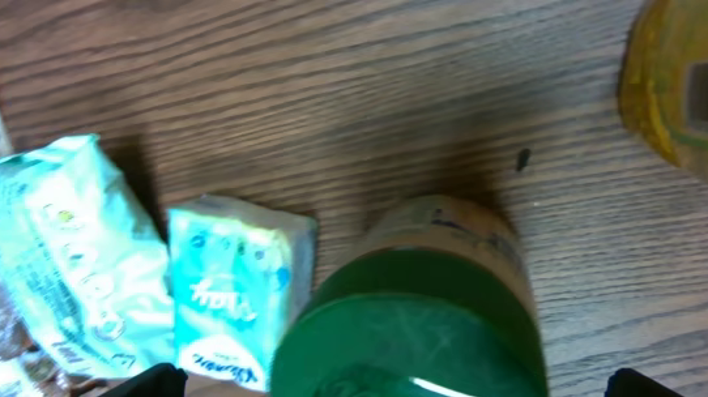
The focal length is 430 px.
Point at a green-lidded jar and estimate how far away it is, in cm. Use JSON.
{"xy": [410, 385], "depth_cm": 9.0}
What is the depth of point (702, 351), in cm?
16.5
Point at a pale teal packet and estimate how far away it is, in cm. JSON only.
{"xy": [242, 243], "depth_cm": 15.6}
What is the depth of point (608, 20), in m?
0.136
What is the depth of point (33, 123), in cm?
18.6
